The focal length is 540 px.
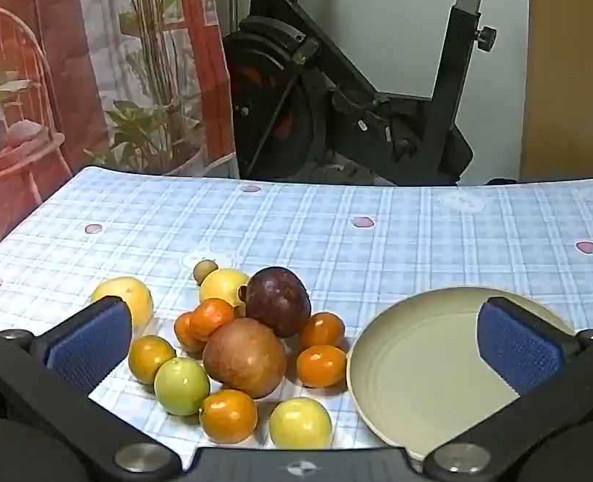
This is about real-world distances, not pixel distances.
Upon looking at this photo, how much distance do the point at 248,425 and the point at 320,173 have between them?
4.222ft

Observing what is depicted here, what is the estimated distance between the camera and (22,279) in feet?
1.999

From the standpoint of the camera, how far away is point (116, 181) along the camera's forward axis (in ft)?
2.693

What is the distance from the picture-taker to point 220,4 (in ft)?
5.079

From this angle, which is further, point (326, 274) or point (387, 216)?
point (387, 216)

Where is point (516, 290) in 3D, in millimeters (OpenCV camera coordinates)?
(222, 55, 521)

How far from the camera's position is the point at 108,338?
0.113m

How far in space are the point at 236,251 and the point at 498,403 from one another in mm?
342

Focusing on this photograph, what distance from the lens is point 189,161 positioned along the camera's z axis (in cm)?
143.4

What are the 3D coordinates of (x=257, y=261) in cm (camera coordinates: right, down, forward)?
(-4.4, 2.3, 61.1)

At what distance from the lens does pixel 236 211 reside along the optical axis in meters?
0.708

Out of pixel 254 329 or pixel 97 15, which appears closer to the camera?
pixel 254 329

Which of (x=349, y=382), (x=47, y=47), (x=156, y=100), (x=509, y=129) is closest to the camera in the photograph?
(x=349, y=382)

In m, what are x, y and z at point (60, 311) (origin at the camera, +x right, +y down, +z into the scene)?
(-0.257, 0.083, 0.558)

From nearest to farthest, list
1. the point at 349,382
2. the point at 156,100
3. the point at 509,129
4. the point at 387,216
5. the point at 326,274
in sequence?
the point at 349,382
the point at 326,274
the point at 387,216
the point at 156,100
the point at 509,129

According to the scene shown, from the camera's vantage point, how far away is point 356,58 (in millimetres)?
1609

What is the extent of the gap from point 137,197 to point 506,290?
0.517 metres

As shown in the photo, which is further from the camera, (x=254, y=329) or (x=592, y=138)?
(x=592, y=138)

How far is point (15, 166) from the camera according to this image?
1056 millimetres

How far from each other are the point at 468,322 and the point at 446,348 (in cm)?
3.8

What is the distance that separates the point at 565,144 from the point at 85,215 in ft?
2.349

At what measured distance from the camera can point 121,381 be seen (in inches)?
18.45

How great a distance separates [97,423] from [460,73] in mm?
1201
